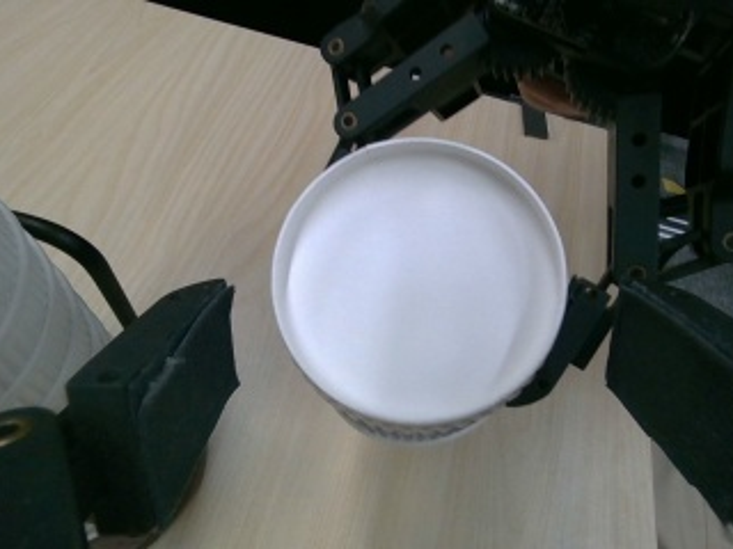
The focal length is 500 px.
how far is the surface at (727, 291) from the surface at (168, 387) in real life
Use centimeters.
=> 140.4 cm
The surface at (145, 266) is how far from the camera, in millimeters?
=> 295 mm
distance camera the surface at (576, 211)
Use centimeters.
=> 36.4 cm
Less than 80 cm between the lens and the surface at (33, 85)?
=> yes
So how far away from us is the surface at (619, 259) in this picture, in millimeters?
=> 126 mm
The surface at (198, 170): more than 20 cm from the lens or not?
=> yes
